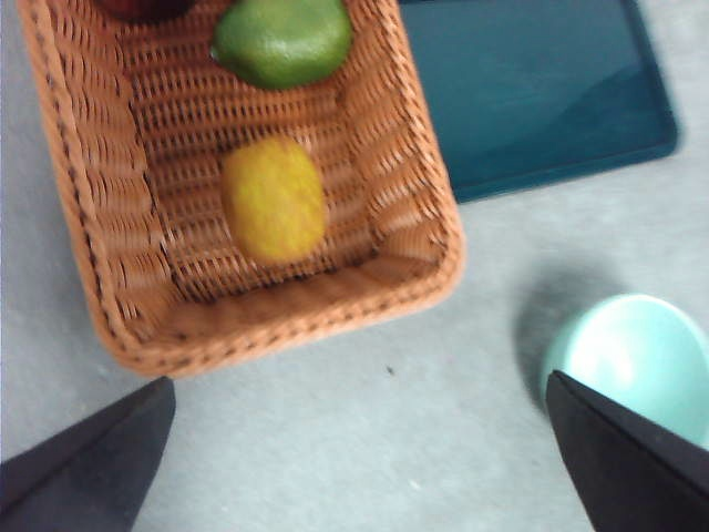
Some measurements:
The wicker basket located at <414, 210> sits 29.7 cm from the camera.
The real width of the yellow-brown fruit located at <274, 200> is roughly 5.4 cm.
The yellow-brown fruit located at <274, 200> lies at roughly 26.8 cm from the camera.
